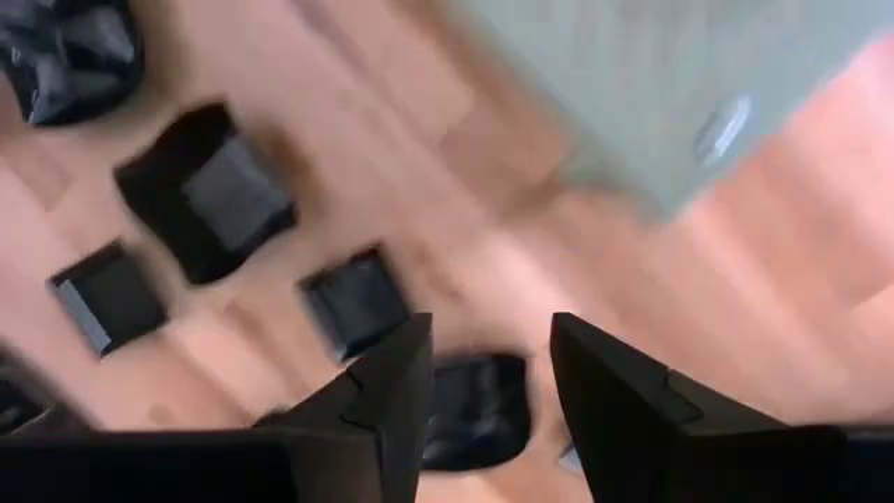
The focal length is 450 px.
Question: how wide the small square black plate seen at (106, 295) is? (Unit: centimeters) Number only.
Answer: 5.6

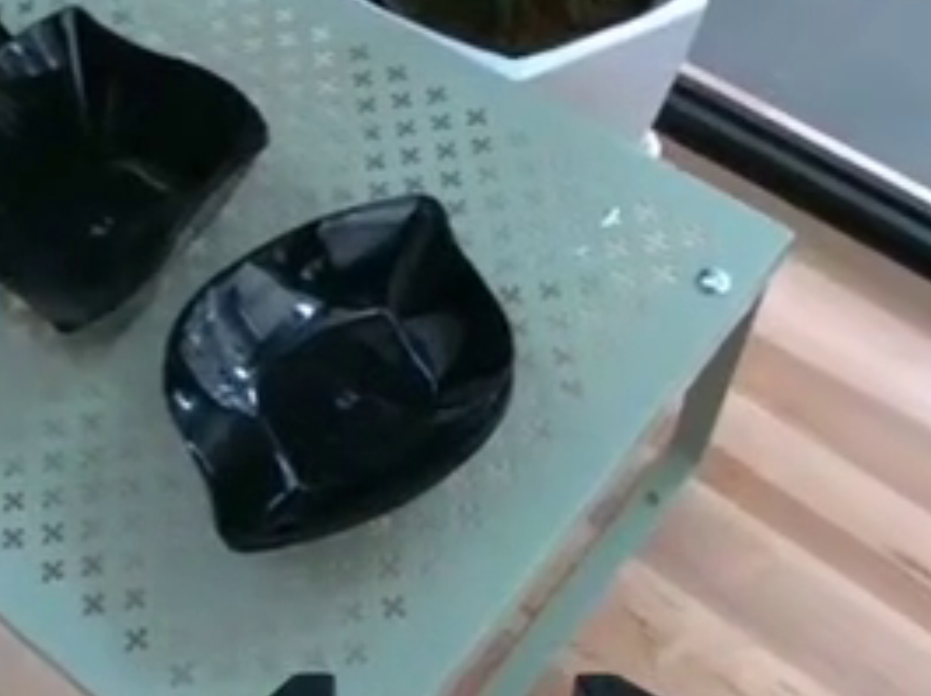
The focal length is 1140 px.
Question: how wide the wavy-edged black plate seen at (344, 358) is? (Unit: centimeters) Number only.
Answer: 8.9

